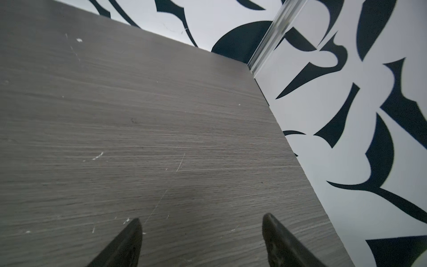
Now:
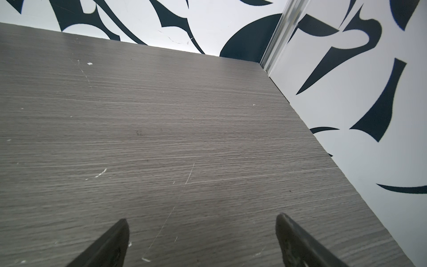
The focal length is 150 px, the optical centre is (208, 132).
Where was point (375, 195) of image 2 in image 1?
[325, 189]
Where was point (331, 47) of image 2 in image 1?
[309, 63]
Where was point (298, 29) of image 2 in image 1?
[284, 39]
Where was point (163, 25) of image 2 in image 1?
[158, 10]
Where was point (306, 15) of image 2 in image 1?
[293, 27]
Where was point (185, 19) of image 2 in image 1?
[182, 9]
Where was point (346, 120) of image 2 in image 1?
[311, 126]
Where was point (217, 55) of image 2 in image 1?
[209, 50]
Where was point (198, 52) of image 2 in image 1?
[191, 44]
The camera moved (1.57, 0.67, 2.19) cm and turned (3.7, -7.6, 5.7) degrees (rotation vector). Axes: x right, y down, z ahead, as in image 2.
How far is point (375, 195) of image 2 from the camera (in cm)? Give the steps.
In image 1: (325, 189)
Lens distortion: small
Corrected for the turn = (325, 189) rotated by (-3.7, 7.6, -5.7) degrees = (372, 194)
Parallax in x = 372 - 375 = -3 px, too small to triangulate
Depth ≈ 24.2 cm
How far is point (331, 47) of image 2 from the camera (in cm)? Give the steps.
In image 1: (309, 63)
Lens distortion: small, but non-square pixels can throw off triangulation
Depth ≈ 29.8 cm
